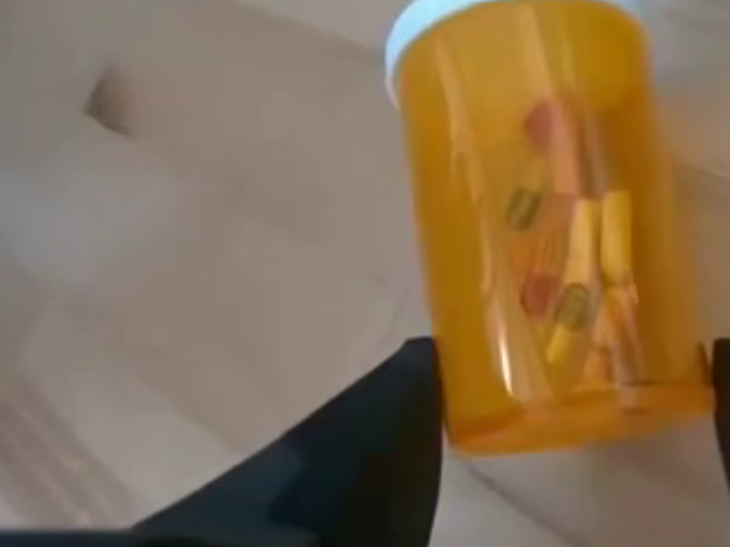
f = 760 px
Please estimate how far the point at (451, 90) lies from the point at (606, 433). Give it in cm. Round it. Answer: 5 cm or so.
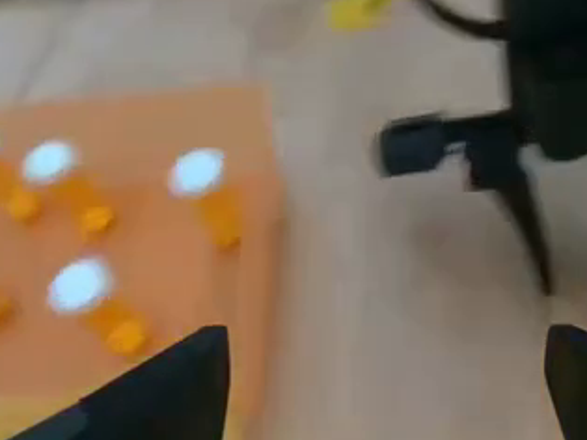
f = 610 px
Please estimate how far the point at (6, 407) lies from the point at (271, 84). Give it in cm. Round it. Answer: 28 cm or so.
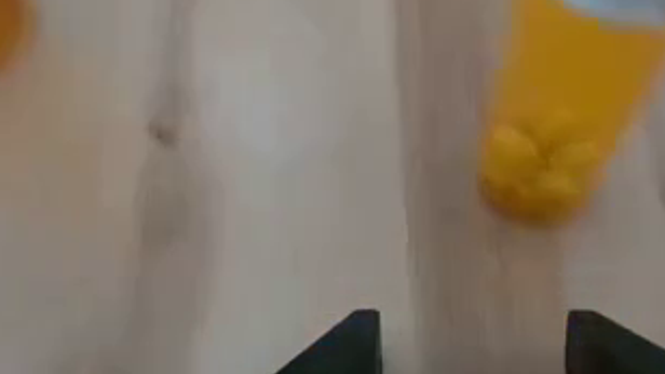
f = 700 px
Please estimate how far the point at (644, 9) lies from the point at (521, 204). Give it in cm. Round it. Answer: 5 cm or so.
